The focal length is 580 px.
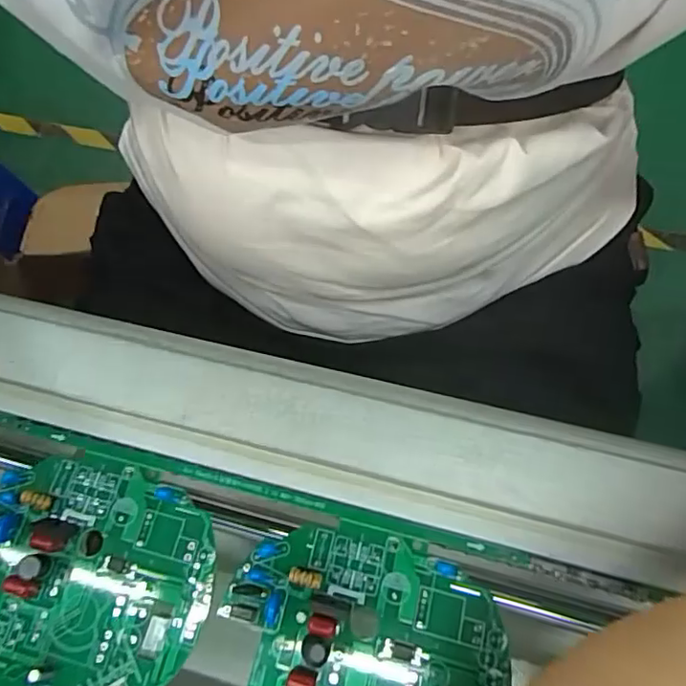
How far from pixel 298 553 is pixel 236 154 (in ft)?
0.626

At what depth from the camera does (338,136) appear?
10.66 inches

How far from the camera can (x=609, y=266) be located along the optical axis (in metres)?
0.404

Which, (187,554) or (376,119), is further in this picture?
(376,119)

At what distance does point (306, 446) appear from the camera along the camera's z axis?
0.218 metres

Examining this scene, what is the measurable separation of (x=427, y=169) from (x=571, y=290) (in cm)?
18.2

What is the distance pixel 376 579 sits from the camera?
208mm

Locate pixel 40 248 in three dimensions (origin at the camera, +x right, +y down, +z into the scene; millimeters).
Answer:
(-512, -161, 956)

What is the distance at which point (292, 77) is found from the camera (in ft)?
0.661

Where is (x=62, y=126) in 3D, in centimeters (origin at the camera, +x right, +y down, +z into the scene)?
(-61.2, -47.2, 122.8)

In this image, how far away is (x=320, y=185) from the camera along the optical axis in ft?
0.908

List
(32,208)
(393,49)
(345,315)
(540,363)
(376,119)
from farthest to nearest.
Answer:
1. (32,208)
2. (540,363)
3. (345,315)
4. (376,119)
5. (393,49)

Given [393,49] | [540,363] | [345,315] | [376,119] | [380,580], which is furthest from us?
[540,363]

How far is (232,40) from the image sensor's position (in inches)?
7.93

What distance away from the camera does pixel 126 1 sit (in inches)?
7.70

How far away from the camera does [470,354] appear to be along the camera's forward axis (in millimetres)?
442

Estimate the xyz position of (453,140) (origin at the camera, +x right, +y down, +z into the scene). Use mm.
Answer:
(53, -97, 274)

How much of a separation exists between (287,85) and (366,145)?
7.3 centimetres

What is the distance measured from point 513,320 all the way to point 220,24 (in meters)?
0.298

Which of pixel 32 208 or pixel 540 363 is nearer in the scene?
pixel 540 363

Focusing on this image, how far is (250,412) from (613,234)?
0.982ft

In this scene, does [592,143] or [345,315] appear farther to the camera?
[345,315]

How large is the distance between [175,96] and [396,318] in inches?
7.77
